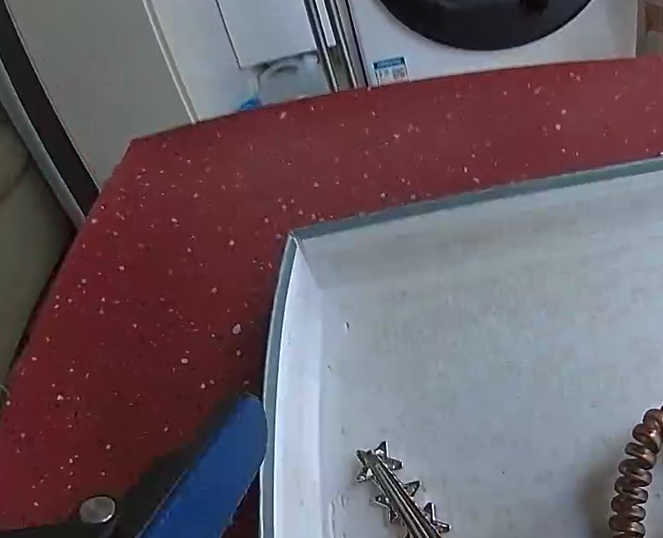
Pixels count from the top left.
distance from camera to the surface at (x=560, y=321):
19.5cm
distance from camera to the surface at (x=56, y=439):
24.4cm
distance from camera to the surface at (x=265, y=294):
26.3cm
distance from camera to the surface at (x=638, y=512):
12.9cm
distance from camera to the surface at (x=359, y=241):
22.7cm
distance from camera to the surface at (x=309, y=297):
23.0cm
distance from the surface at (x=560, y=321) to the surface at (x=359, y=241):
8.8cm
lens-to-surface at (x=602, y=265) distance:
20.4cm
